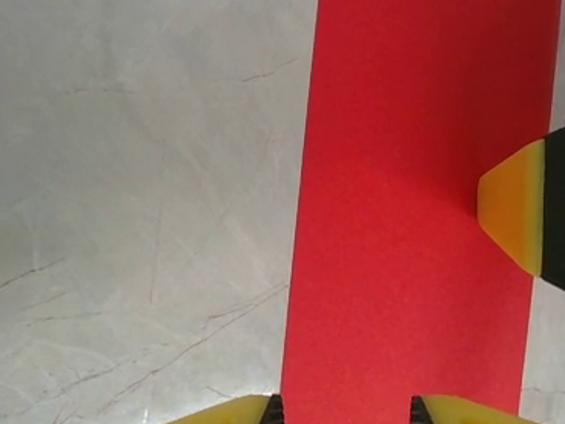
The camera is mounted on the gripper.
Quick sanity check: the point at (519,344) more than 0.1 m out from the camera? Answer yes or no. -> Yes.
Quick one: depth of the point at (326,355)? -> About 0.167 m.
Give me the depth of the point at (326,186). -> About 0.161 m.
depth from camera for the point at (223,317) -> About 0.148 m.
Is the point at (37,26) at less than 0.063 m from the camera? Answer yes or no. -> No.
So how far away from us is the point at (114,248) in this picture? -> About 0.131 m.
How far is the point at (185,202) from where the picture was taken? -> About 0.139 m.
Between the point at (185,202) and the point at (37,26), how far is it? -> About 0.046 m.
